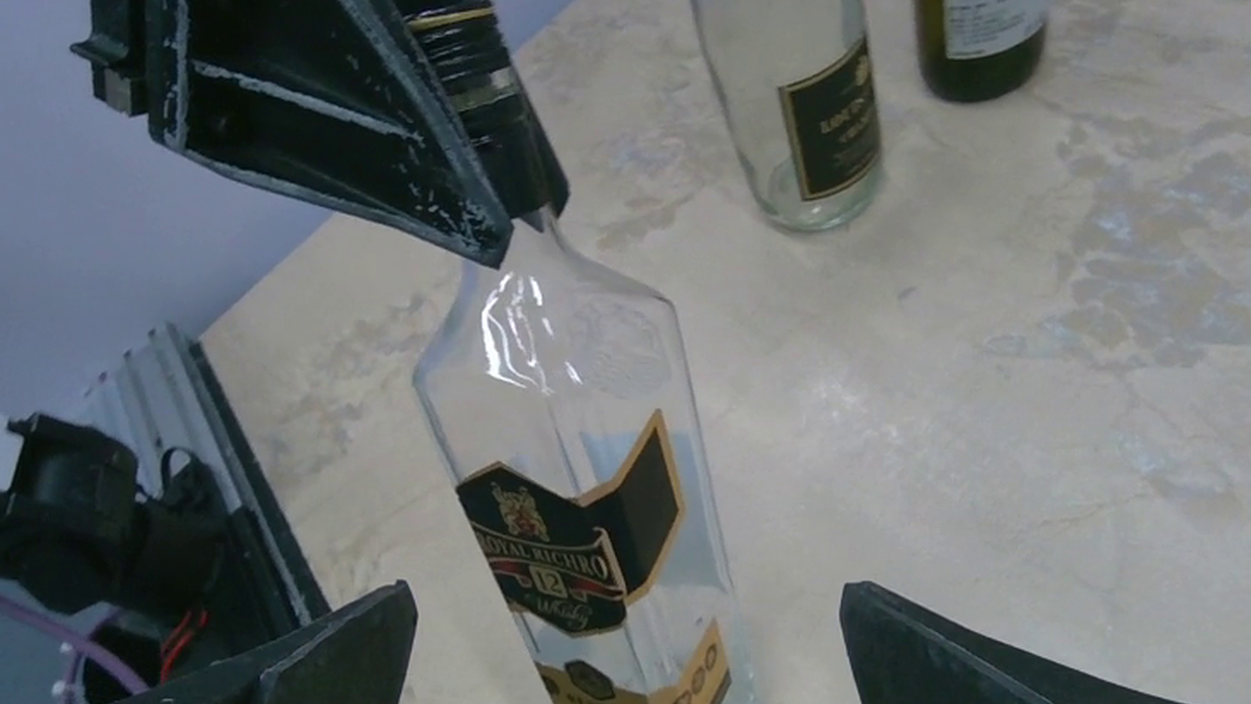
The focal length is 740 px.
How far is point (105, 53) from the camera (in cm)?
17.0
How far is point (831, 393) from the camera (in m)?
0.399
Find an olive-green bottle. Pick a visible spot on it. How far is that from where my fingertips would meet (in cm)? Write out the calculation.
Where the fingertips would meet: at (626, 592), depth ≈ 14.6 cm
Olive-green bottle: at (980, 24), depth ≈ 41.0 cm
Forward = object depth - fingertip depth = 41.0 - 14.6 = 26.4 cm
Right of the fingertips ≈ 19.3 cm
Down from the fingertips ≈ -25.0 cm
Straight-line distance = √(forward² + right² + down²) = √(26.4² + 19.3² + (-25.0)²) = 41.2 cm
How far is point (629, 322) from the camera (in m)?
0.218
